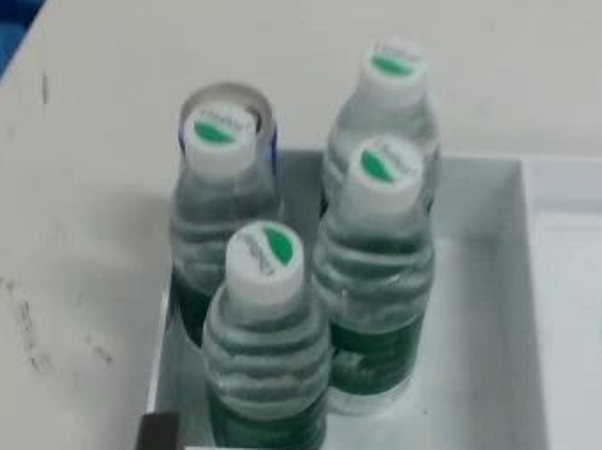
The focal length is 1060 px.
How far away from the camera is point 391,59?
499mm

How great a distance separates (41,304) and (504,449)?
28.2cm

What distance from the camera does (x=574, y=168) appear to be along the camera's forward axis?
61.5 cm

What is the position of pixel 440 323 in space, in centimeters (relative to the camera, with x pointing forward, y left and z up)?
(63.2, -8.2, -5.9)

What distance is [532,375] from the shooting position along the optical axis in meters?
0.547

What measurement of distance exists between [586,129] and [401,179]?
32.6 cm

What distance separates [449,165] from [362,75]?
5.39 inches

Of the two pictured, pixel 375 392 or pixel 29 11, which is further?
pixel 29 11

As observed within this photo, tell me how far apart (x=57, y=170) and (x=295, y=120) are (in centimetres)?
16.5

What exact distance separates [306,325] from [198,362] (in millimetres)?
157

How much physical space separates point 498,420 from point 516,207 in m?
0.121

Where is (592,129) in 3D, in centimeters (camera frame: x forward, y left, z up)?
(74.1, -19.5, 6.3)

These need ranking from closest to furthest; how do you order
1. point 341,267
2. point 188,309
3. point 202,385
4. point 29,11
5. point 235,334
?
point 235,334 → point 341,267 → point 188,309 → point 202,385 → point 29,11

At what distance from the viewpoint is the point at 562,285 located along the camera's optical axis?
56.4 cm

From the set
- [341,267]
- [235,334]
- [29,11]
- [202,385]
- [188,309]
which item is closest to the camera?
[235,334]

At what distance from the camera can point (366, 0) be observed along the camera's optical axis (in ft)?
2.669

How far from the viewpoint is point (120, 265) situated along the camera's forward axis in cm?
65.6

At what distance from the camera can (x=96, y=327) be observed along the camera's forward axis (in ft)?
2.060

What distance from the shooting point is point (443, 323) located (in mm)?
632

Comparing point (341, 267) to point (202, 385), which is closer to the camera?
point (341, 267)

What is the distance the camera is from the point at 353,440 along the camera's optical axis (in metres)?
0.582

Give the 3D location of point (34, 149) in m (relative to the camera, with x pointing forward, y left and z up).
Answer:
(0.712, 0.178, 0.051)

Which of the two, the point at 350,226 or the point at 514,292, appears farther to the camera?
the point at 514,292
